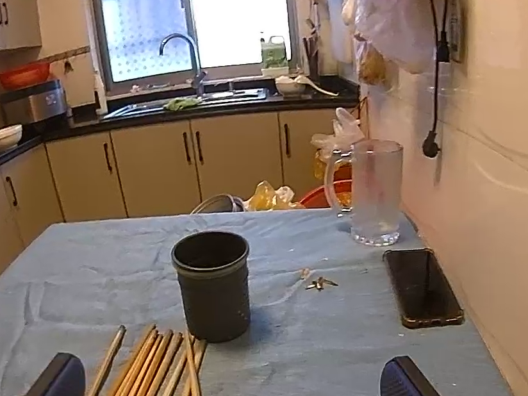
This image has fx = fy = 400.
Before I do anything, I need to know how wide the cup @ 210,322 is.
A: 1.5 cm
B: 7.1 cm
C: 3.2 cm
B: 7.1 cm
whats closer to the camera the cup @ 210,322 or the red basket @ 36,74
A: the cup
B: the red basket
A: the cup
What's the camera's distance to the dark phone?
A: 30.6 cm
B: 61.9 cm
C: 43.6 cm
C: 43.6 cm
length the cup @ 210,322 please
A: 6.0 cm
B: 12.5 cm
B: 12.5 cm
